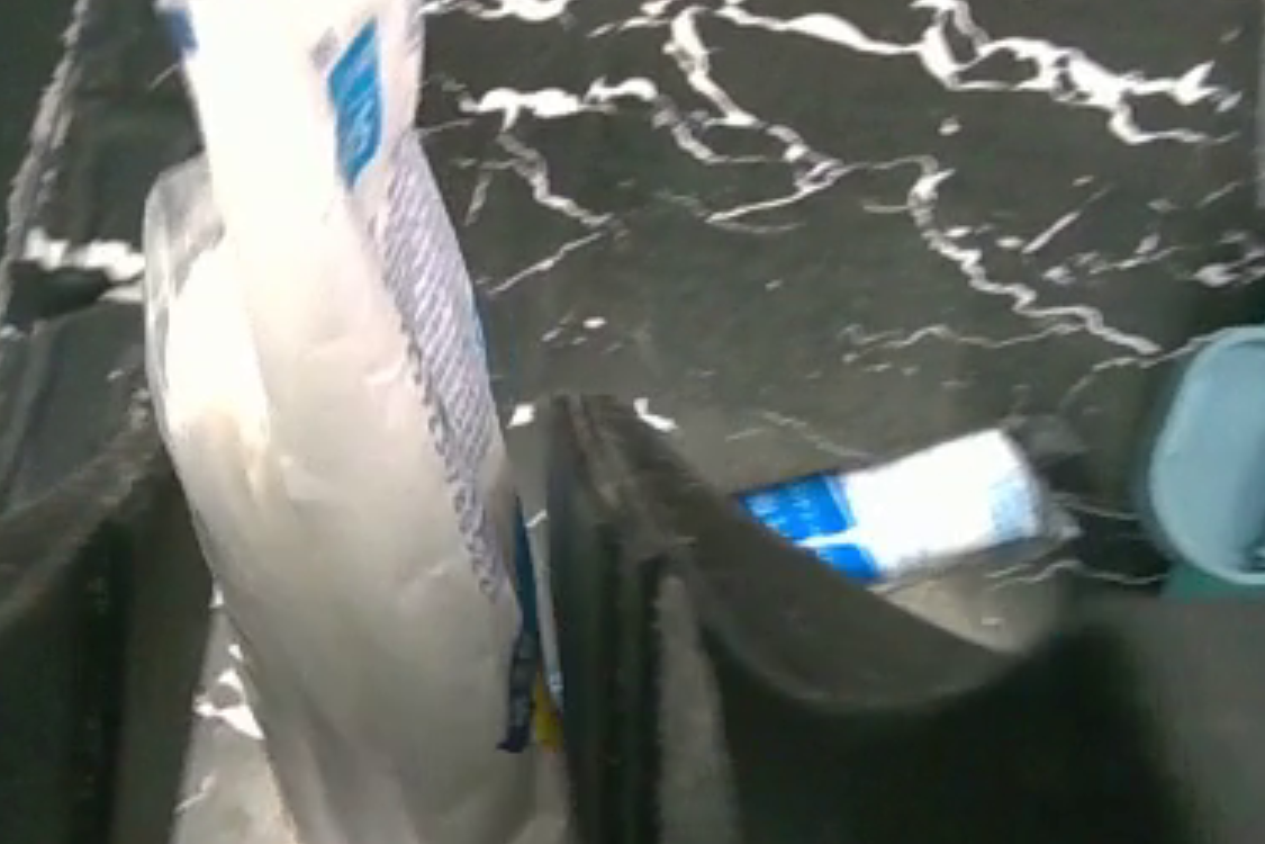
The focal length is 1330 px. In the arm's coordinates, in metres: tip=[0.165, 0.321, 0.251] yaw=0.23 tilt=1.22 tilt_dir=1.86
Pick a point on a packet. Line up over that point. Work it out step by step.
Packet: pixel (339, 356)
Going straight down, the gripper lands at: (385, 415)
Gap right in the image ≈ 0.006 m, after correcting for the viewing angle (in raw pixels, the point is left of the landing spot)
Gap up in the image ≈ -0.006 m, after correcting for the viewing angle (in raw pixels, the point is above the landing spot)
Image right, in the arm's axes = (cos(yaw), sin(yaw)) = (cos(0.23), sin(0.23)) = (0.974, 0.228)
Image up, in the arm's axes = (-sin(yaw), cos(yaw)) = (-0.228, 0.974)
Move = gap right * image right + gap up * image up = 0.006 * (0.974, 0.228) + (-0.006) * (-0.228, 0.974) = (0.007, -0.004) m
New position = tip + move = (0.165, 0.321) + (0.007, -0.004) = (0.172, 0.317) m
Length of the move = sqrt(0.007^2 + (-0.004)^2) = 0.008 m
Lined up already (within 0.02 m)? 0.008 < 0.02, so yes
